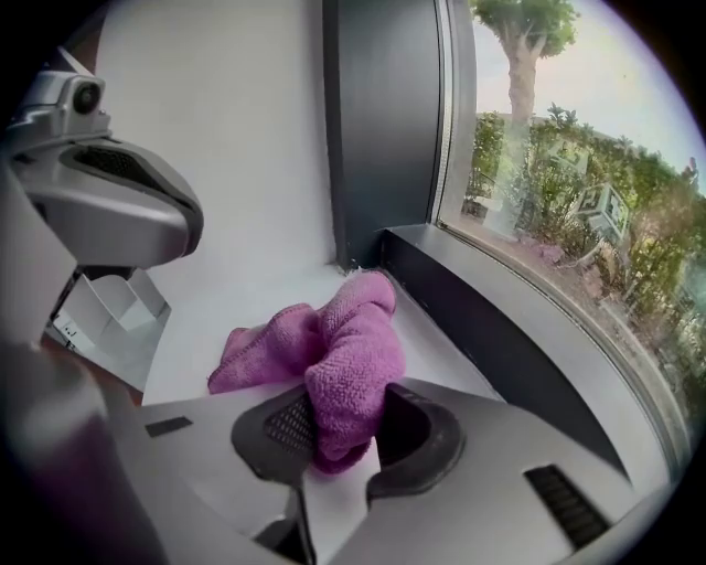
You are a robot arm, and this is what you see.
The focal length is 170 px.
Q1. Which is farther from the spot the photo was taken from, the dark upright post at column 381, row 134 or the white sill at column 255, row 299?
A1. the white sill

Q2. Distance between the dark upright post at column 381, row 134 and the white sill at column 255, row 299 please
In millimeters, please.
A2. 215 mm

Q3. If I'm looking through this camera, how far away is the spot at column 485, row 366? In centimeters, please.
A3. 9.6 cm

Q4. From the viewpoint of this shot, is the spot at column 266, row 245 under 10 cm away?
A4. no

